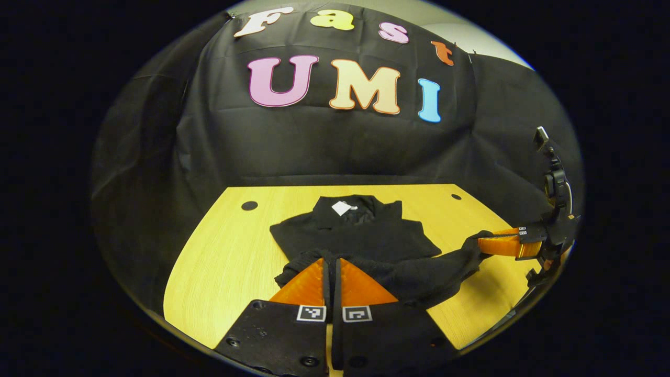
the light wooden table @ [220, 251] distance from the black garment @ [361, 235]: 29.6 cm
the light wooden table @ [220, 251] or pixel [260, 197] farther away: pixel [260, 197]
pixel [422, 196] observed depth: 52.8 cm
d(pixel [360, 233], pixel [260, 197]): 31.0 cm
distance from camera to the black garment @ [361, 235]: 33.2 cm
pixel [422, 196]–pixel [379, 297] distance: 53.2 cm
